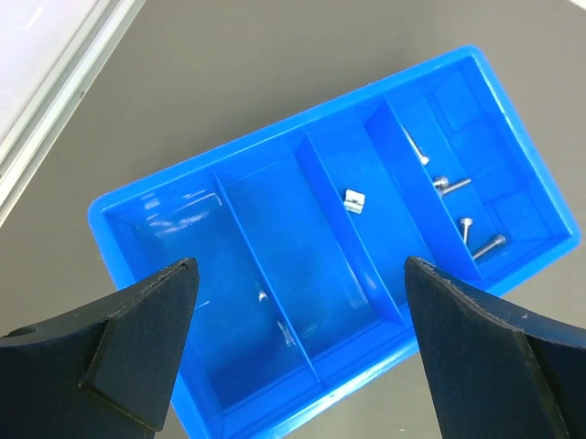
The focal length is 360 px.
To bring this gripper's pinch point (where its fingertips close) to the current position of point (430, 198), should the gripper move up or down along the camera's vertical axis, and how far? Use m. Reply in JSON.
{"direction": "up", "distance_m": 0.038}

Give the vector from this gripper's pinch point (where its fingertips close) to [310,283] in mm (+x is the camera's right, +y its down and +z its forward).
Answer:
(11, 41, 187)

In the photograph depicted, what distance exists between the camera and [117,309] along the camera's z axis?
0.295 feet

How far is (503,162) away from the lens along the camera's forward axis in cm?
33.5

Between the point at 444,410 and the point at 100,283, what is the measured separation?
296 millimetres

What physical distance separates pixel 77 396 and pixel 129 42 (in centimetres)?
36.8

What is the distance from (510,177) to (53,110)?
44.4 cm

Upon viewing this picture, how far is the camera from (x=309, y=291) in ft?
1.100

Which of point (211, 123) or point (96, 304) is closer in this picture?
point (96, 304)

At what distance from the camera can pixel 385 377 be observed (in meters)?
0.341

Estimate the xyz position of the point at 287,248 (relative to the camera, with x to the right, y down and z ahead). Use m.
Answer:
(-0.010, 0.027, 0.338)

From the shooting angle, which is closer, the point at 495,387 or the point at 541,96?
the point at 495,387

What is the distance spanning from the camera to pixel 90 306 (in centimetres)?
9.4

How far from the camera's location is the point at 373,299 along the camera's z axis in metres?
0.329

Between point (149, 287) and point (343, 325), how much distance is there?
25.7cm

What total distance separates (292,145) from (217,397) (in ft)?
0.751

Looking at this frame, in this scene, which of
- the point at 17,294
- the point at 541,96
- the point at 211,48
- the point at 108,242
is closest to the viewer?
the point at 108,242

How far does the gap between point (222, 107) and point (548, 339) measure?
0.340 m

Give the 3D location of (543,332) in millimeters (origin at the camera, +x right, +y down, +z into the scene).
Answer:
(50, 23, 72)

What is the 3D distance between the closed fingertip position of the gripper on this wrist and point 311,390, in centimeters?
15.2

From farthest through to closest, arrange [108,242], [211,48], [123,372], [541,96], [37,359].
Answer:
[541,96] > [211,48] > [108,242] > [123,372] > [37,359]

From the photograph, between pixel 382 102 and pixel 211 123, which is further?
pixel 211 123

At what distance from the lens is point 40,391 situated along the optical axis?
2.42 inches

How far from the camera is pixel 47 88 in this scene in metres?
0.357

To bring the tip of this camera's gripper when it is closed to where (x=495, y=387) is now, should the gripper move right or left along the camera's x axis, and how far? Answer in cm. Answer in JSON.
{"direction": "right", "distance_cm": 4.3}

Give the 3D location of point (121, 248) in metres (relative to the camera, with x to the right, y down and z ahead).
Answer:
(-0.121, 0.019, 0.243)

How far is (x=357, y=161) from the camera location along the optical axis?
363mm
